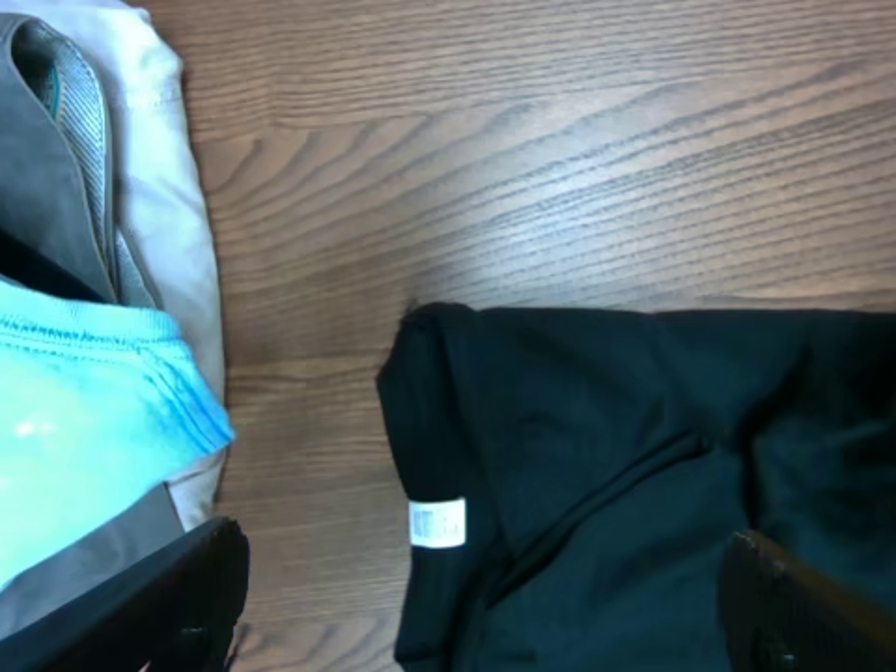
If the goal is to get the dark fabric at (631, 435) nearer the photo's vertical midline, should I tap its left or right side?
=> right
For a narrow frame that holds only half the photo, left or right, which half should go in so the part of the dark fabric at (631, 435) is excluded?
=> left
